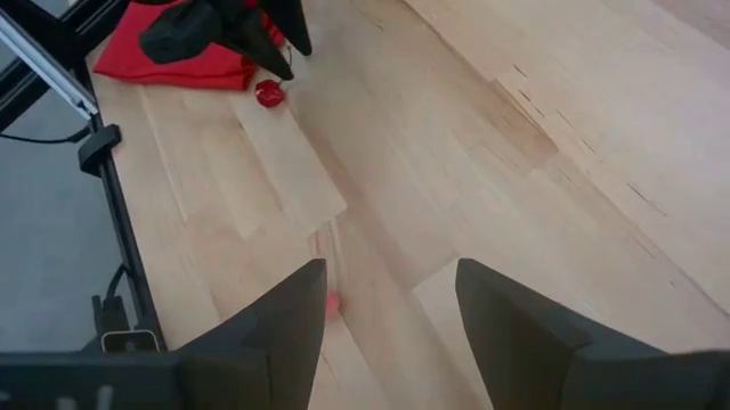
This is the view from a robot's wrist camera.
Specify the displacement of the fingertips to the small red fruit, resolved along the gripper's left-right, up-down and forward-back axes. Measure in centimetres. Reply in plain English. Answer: Approximately 9.3 centimetres left, 3.5 centimetres up and 25.3 centimetres forward.
